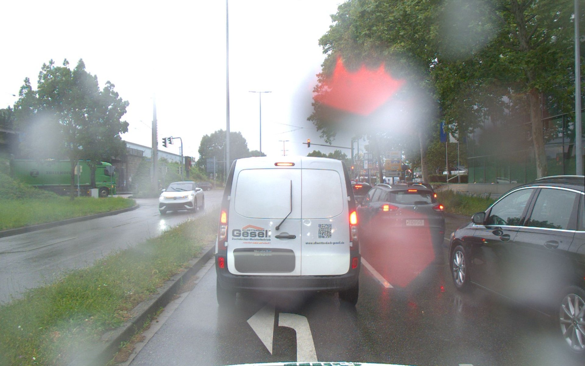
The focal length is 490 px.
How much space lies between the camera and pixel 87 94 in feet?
104

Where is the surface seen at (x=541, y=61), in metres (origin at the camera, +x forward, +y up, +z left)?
(17.15, 3.93, -8.53)

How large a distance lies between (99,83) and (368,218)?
31703 millimetres

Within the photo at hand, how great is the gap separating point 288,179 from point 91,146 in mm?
28659

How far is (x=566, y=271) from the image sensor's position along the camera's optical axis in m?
4.45

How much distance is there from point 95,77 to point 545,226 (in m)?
31.1

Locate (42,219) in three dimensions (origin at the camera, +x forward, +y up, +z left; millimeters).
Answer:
(20140, -1537, 10445)

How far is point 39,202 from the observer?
1098 inches

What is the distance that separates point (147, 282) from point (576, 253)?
4.75 meters

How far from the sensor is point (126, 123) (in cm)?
3165

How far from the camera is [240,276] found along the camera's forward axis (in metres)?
5.57

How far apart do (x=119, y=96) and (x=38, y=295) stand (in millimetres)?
27896

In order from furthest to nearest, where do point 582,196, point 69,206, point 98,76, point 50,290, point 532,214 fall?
point 98,76 > point 69,206 > point 50,290 > point 532,214 > point 582,196

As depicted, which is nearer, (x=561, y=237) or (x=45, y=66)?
(x=561, y=237)

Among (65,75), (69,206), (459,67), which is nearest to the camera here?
(459,67)

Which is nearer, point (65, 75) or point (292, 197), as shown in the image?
point (292, 197)

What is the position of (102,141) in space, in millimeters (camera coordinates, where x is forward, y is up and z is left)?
(31427, 2336, 12456)

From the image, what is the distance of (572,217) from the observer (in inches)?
187

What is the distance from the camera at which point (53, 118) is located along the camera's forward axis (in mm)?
31913

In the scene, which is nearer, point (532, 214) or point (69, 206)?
point (532, 214)

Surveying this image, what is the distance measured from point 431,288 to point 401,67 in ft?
28.2

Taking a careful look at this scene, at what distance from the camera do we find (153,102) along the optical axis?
5236cm

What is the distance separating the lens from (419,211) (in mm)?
11520
